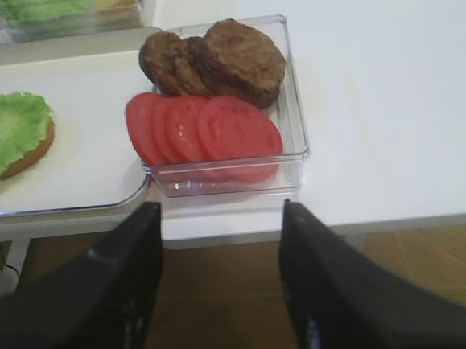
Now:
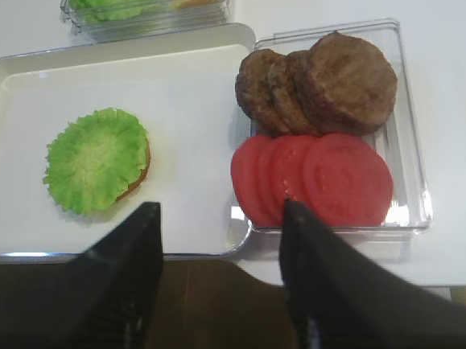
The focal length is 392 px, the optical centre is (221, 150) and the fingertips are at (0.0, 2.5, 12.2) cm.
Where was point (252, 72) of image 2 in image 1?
[155, 44]
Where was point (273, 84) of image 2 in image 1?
[174, 53]
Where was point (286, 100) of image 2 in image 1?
[186, 68]
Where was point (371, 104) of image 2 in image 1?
[261, 74]
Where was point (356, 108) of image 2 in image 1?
[248, 74]
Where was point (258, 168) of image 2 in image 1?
[154, 116]
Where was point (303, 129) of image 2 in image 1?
[201, 94]
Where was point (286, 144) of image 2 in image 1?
[182, 100]
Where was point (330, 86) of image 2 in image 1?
[224, 53]
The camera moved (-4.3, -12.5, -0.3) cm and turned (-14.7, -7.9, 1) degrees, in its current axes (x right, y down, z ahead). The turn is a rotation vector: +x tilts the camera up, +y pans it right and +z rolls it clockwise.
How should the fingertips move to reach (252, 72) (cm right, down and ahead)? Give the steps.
Same point in image 1: (155, 44)
Lens distortion: small
Corrected for the turn = (155, 44) rotated by (14.7, 7.9, -1) degrees = (203, -71)
Disparity in y = -71 - 72 = -143 px
Pixels from centre = -71 - 150 = -221 px
Depth = (focal length * move down - pixels from centre * move ahead) / disparity = (392 * (-12.5) - (-221) * (-0.3)) / (-143) = (-4900 - 66.3) / (-143) = -4966.3 / (-143) = 34.7 cm
Right of the camera = (x - centre x) * depth / focal length = (252 - 221) * 34.7 / 392 = 2.7 cm
Down from the camera = (y - centre y) * depth / focal length = (72 - 150) * 34.7 / 392 = -6.9 cm
Offset = (right, down, depth) - fingertips = (2.7, -6.9, 34.7) - (0.0, 2.5, 12.2) = (2.7, -9.4, 22.5) cm
Is that point where the fingertips would close? no
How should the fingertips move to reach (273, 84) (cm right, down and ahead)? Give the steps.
Same point in image 1: (174, 53)
Lens distortion: small
Corrected for the turn = (174, 53) rotated by (14.7, 7.9, -1) degrees = (224, -62)
Disparity in y = -62 - 84 = -146 px
Pixels from centre = -62 - 150 = -212 px
Depth = (focal length * move down - pixels from centre * move ahead) / disparity = (392 * (-12.5) - (-212) * (-0.3)) / (-146) = (-4900 - 63.6) / (-146) = -4963.6 / (-146) = 34.0 cm
Right of the camera = (x - centre x) * depth / focal length = (273 - 221) * 34.0 / 392 = 4.5 cm
Down from the camera = (y - centre y) * depth / focal length = (84 - 150) * 34.0 / 392 = -5.7 cm
Offset = (right, down, depth) - fingertips = (4.5, -5.7, 34.0) - (0.0, 2.5, 12.2) = (4.5, -8.2, 21.8) cm
Is that point where the fingertips would close? no
